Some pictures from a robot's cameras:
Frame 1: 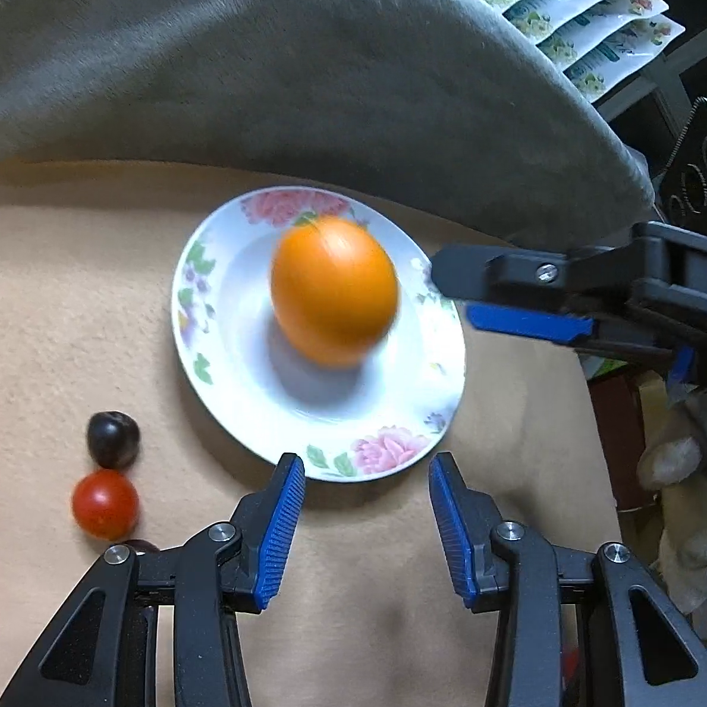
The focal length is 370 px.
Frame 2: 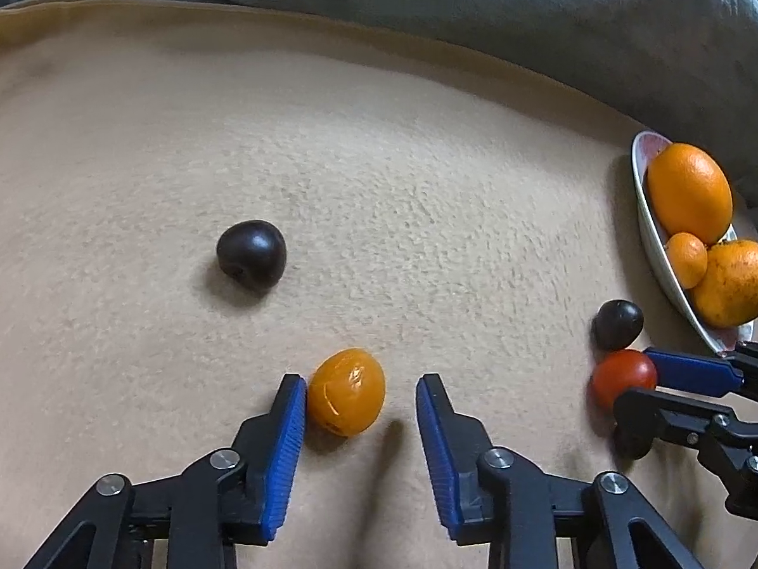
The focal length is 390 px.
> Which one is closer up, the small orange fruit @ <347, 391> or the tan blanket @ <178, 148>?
The small orange fruit.
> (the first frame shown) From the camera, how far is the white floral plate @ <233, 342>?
6.9 inches.
